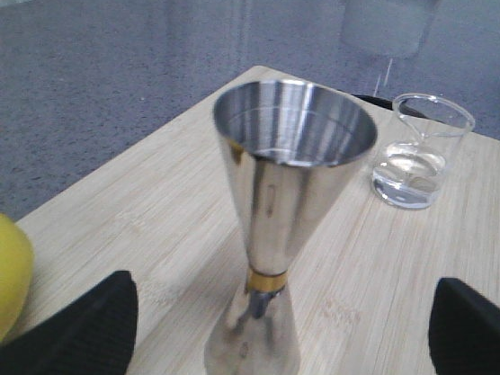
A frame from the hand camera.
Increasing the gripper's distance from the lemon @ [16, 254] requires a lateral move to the right.
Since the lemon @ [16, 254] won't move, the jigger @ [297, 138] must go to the left in the image to meet it.
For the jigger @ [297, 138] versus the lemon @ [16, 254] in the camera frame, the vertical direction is up.
